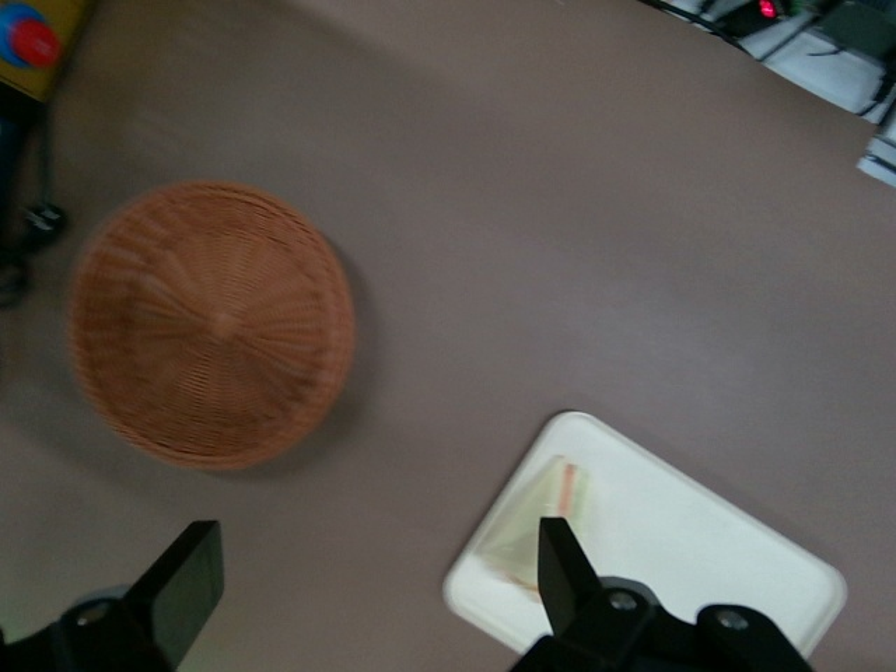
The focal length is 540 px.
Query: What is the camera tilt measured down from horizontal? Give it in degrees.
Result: 88 degrees.
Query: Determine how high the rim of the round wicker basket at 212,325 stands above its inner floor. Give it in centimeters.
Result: 4.3 centimetres.
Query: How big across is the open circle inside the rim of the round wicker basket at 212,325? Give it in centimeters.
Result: 27.4 centimetres.
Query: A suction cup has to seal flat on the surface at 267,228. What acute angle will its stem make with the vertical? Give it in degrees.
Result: 51 degrees.
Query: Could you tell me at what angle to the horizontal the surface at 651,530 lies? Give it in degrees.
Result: 1 degree.
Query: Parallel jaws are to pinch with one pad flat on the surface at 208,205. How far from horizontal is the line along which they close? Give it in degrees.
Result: 37 degrees.
